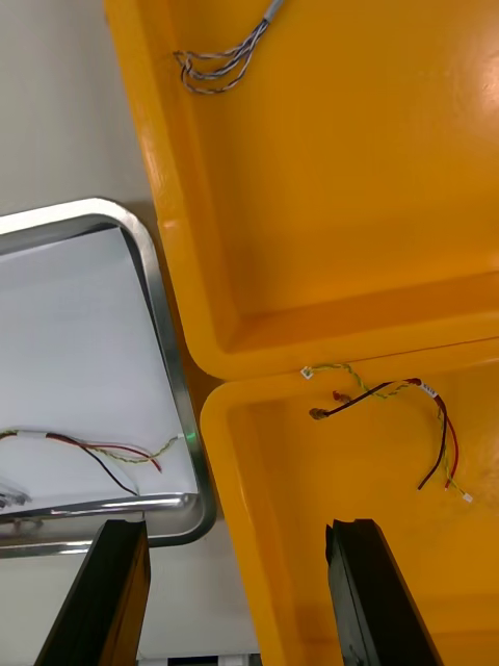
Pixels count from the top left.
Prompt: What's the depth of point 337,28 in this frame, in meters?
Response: About 0.233m.

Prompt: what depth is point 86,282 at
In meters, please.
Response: I'd estimate 0.292m.

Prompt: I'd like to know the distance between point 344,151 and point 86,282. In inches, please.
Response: It comes to 7.6in.

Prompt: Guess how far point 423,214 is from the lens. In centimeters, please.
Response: About 25.7cm.

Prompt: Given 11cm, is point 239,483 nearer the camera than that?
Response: Nope.

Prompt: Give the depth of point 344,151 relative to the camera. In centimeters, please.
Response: It's roughly 25.1cm from the lens.

